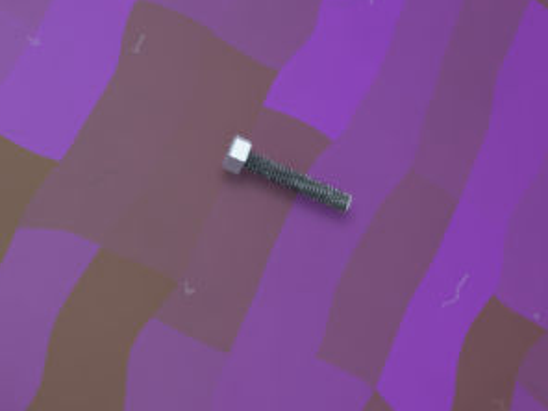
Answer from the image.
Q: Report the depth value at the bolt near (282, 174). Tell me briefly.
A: About 9 in.
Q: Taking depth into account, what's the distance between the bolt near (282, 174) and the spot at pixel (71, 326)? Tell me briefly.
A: Around 3 in.
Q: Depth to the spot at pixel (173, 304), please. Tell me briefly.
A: Maybe 9 in.
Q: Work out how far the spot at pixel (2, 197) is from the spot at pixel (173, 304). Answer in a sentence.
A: It comes to 2 in.
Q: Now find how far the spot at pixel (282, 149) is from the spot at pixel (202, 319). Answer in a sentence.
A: I'd say 2 in.
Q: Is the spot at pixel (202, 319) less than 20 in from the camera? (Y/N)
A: Y
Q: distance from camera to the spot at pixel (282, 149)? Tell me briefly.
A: Depth: 10 in.
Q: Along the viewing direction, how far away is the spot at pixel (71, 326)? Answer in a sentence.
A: It's 9 in away.
